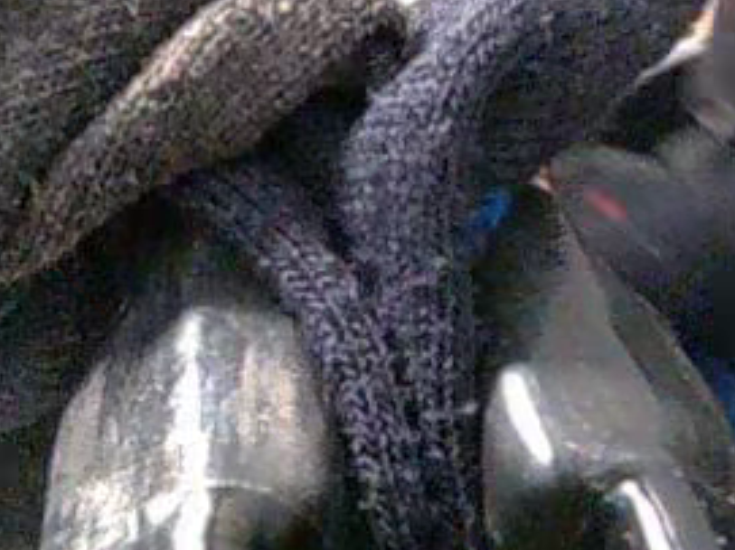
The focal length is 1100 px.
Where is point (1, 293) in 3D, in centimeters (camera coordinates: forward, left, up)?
(6.8, 2.3, -0.1)

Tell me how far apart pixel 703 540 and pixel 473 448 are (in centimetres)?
1.3

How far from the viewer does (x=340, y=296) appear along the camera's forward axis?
62 mm

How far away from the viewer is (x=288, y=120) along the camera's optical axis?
0.07 m

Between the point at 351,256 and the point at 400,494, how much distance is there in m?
0.01

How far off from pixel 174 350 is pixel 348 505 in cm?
1.3

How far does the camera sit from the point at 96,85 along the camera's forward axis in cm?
6.3

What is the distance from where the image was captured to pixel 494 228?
0.07 metres

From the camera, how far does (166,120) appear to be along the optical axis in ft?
0.20

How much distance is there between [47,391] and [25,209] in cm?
1.5

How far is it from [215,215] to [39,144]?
1.1 cm

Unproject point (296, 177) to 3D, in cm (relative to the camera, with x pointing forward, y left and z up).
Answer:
(6.6, 0.4, 0.6)

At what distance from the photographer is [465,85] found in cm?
6.4

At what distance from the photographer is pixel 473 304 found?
0.07m

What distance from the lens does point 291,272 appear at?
0.204 feet

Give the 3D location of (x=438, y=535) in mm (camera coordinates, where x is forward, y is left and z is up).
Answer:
(64, -4, -15)

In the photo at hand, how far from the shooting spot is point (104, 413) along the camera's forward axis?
0.06 m
